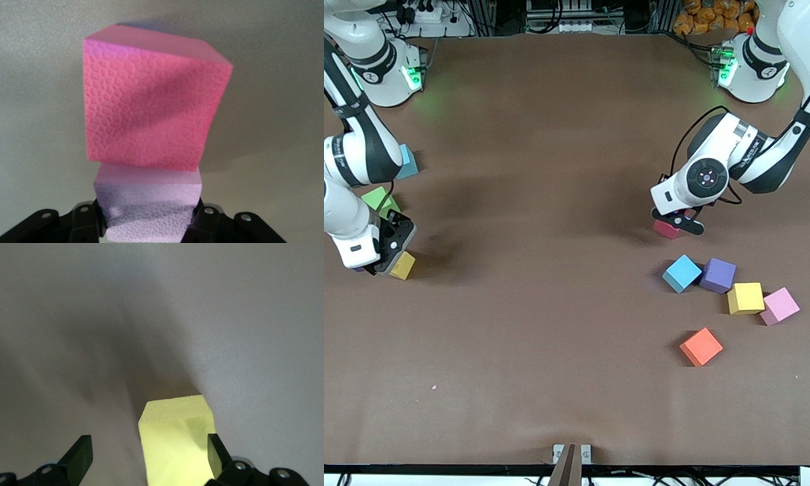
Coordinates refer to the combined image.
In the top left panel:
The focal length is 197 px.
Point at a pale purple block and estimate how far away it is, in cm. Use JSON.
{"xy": [146, 208], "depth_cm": 12.0}
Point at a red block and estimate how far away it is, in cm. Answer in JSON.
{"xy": [151, 101], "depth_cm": 8.5}
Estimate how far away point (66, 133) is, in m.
0.16
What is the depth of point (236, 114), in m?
0.16
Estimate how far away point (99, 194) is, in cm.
11.3
